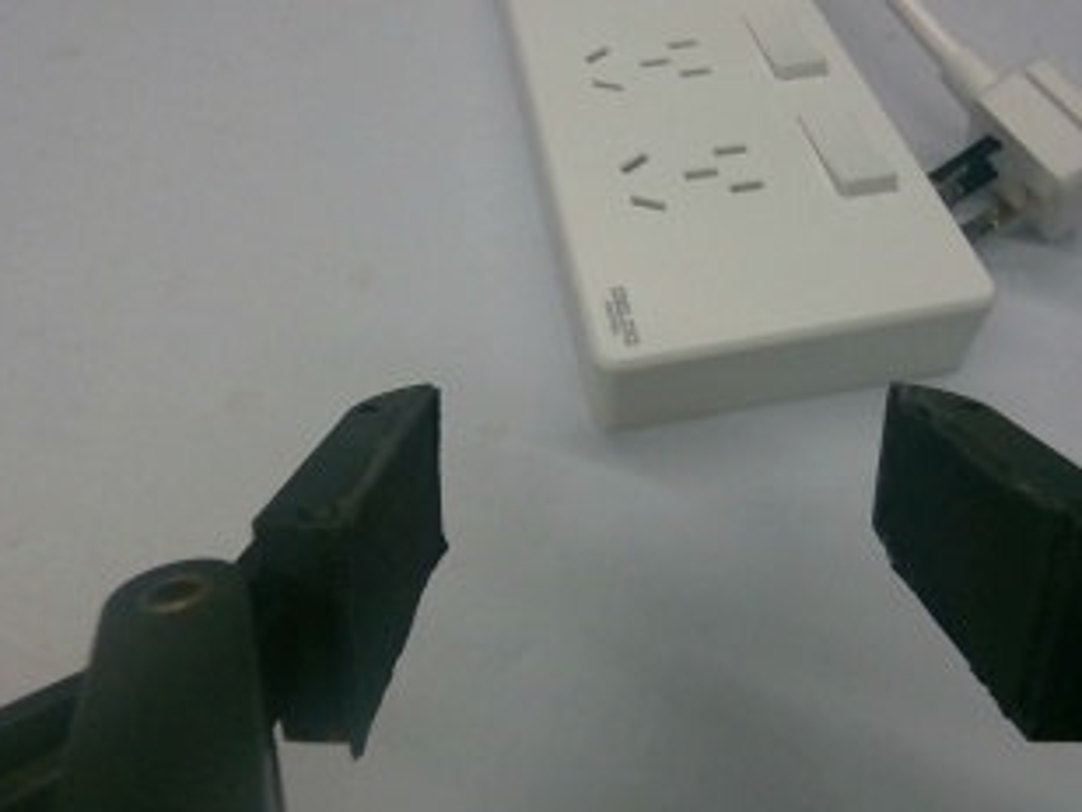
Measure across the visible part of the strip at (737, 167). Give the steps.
Physical span ≈ 8.6 cm
Edges: (550, 210), (899, 131)
Span in the image = sqrt((899 - 550)^2 + (210 - 131)^2) = 358 px
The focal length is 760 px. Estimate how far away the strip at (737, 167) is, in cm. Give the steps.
Distance from the camera = focal length * physical span / span in the image = 760 * 8.6 / 358 = 18.3 cm
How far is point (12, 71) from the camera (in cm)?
24.9
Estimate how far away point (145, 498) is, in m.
0.161
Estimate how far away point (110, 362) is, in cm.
18.1
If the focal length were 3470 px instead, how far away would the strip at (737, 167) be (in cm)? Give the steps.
Distance from the camera = focal length * physical span / span in the image = 3470 * 8.6 / 358 = 83.4 cm
